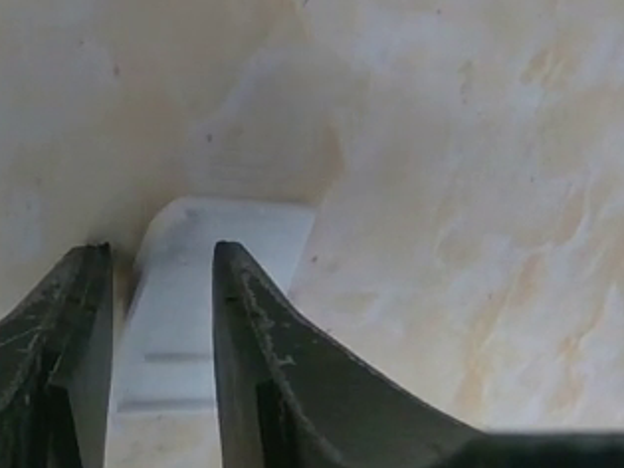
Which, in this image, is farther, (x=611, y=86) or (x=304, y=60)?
(x=611, y=86)

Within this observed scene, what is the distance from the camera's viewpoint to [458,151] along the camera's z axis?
175mm

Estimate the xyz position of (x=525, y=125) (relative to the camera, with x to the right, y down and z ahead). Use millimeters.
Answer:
(42, -22, 180)

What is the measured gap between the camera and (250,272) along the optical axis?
127 mm

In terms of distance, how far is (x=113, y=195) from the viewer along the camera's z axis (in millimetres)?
143

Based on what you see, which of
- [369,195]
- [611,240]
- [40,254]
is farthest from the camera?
[611,240]

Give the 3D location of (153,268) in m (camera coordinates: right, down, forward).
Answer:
(-0.029, 0.006, 0.155)

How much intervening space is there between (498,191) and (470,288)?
25mm

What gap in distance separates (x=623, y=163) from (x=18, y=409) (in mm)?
158

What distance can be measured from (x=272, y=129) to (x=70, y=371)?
6.9 cm

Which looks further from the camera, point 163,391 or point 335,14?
point 163,391

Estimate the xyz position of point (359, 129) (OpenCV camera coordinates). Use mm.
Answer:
(8, -19, 160)

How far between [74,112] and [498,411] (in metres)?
0.148

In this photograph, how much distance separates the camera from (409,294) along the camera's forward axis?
7.58 inches

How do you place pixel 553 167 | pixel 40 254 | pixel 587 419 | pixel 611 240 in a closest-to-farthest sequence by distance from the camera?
pixel 40 254
pixel 553 167
pixel 611 240
pixel 587 419

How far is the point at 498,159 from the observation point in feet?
0.596

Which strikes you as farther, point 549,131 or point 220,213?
point 549,131

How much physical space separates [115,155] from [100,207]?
1.0 centimetres

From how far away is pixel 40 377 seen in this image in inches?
3.52

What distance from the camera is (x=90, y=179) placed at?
0.456ft

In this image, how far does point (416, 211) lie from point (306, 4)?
55 millimetres

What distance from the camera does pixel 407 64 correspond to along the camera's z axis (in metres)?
0.157

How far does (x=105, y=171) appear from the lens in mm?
139
